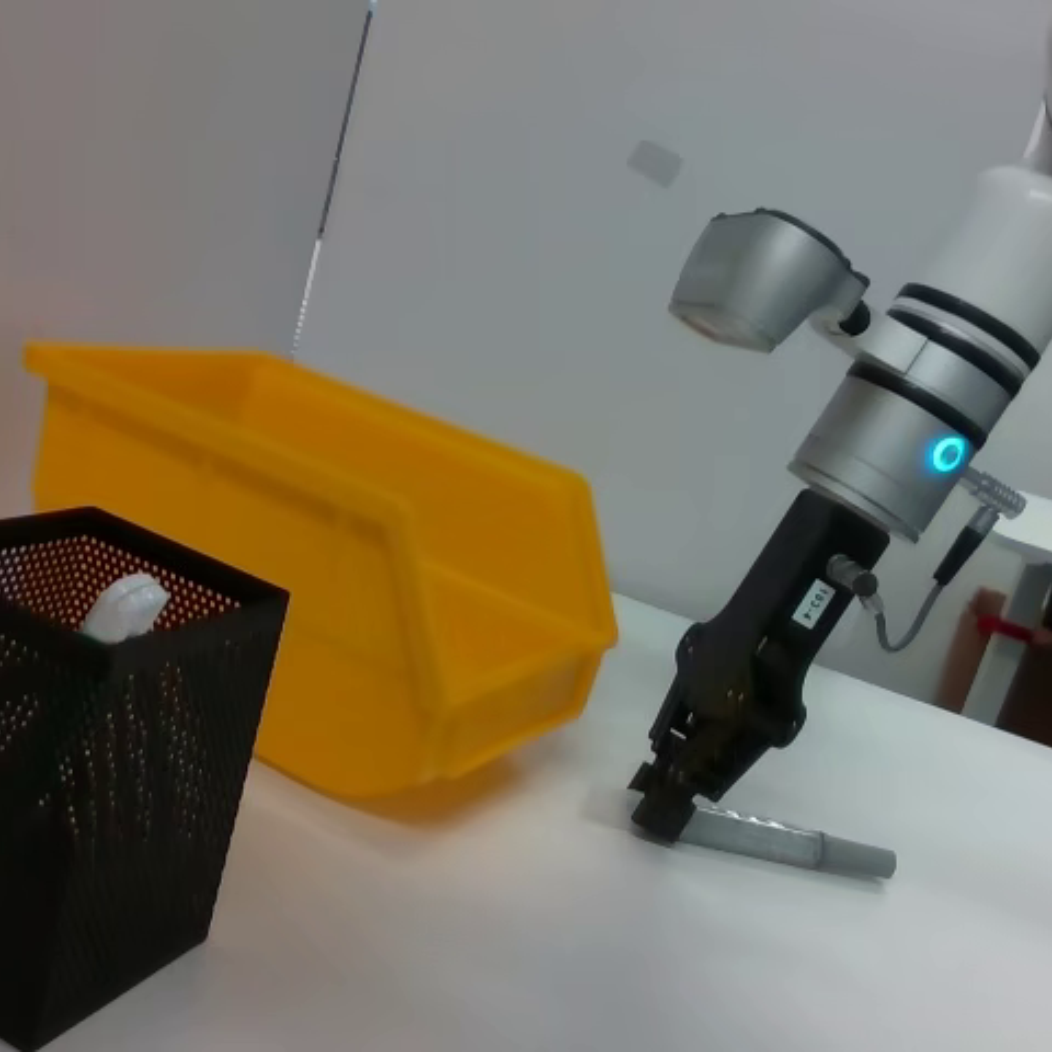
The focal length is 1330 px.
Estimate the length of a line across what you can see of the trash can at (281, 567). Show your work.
Actual size ≈ 24.0 cm
Opposite edges: (33, 471), (591, 687)
Size in pixels = √((591 − 33)² + (687 − 471)²) = 598 px
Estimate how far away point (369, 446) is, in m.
0.60
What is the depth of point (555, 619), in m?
0.57
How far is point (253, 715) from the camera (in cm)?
36.5
